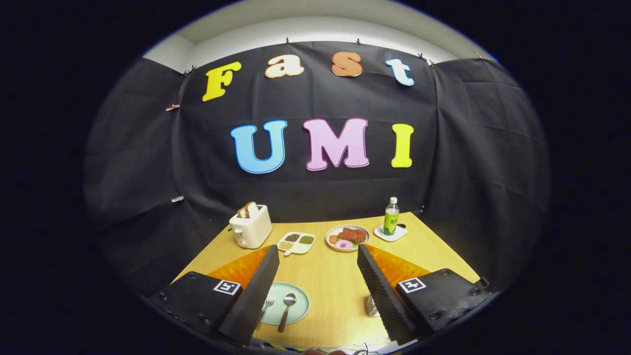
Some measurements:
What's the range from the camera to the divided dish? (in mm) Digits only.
696
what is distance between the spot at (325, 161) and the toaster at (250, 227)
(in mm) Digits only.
549
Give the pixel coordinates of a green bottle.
(391, 217)
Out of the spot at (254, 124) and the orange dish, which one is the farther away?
no orange dish visible
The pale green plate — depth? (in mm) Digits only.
344
